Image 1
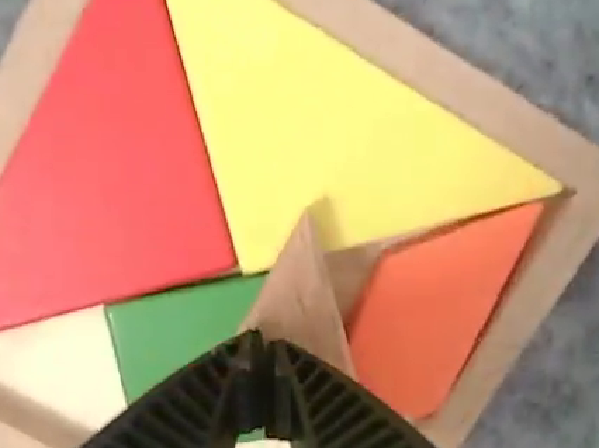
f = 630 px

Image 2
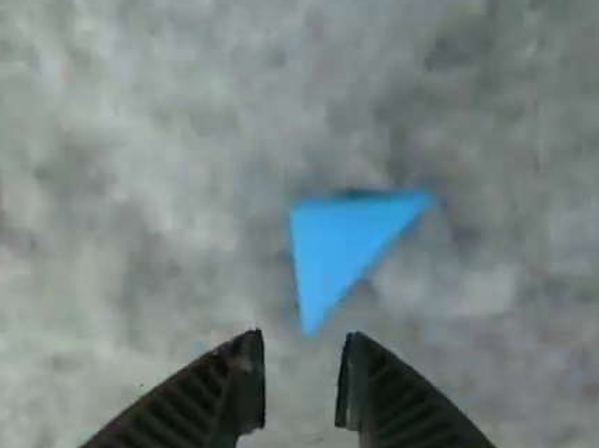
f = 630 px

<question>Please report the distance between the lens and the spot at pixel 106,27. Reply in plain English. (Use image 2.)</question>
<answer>Its depth is about 6.1 inches.</answer>
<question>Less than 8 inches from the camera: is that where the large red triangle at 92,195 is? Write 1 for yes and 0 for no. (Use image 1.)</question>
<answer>1</answer>
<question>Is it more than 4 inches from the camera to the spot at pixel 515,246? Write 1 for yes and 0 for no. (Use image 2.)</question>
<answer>1</answer>
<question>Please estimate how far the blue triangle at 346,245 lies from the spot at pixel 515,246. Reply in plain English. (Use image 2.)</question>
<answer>Close to 1.8 inches.</answer>
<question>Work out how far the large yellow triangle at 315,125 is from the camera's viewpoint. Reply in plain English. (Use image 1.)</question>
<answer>Its depth is about 4.9 inches.</answer>
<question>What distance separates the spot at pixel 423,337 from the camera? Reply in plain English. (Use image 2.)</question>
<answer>That's 7.0 inches.</answer>
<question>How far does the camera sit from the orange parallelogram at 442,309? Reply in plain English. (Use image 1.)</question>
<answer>Around 5.1 inches.</answer>
